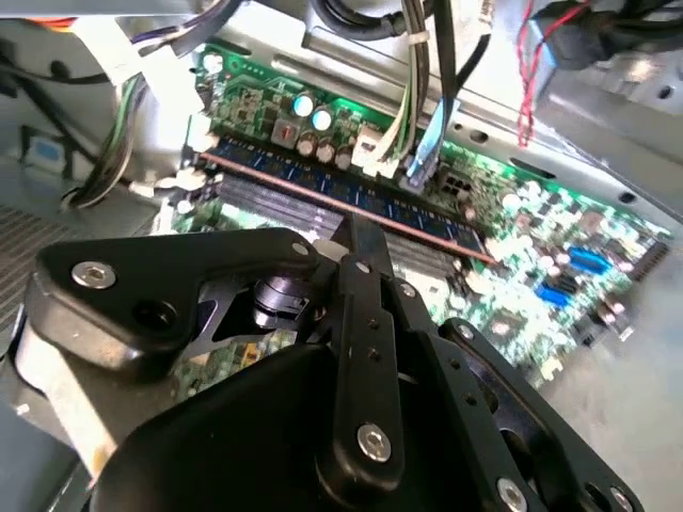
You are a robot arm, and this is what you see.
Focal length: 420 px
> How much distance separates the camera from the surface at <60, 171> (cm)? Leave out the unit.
22.1
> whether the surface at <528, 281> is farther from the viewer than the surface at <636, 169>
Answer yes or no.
Yes
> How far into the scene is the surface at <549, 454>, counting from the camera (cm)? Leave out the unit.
8.6
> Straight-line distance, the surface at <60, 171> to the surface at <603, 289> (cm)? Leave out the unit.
29.9
